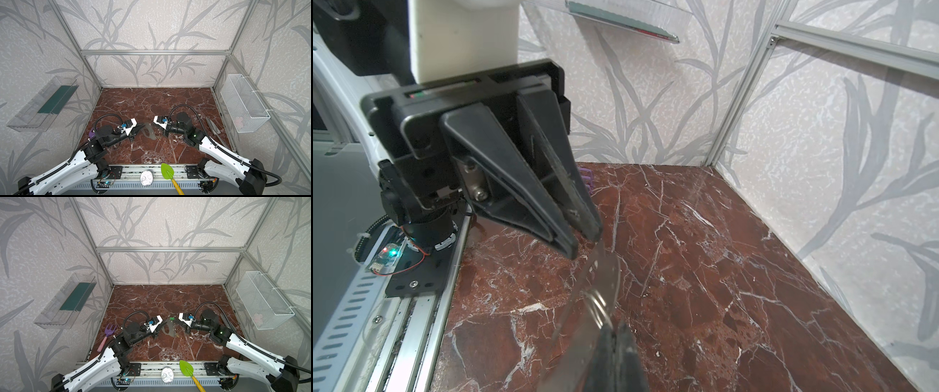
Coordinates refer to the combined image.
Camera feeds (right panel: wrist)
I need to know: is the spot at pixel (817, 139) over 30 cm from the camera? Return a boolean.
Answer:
true
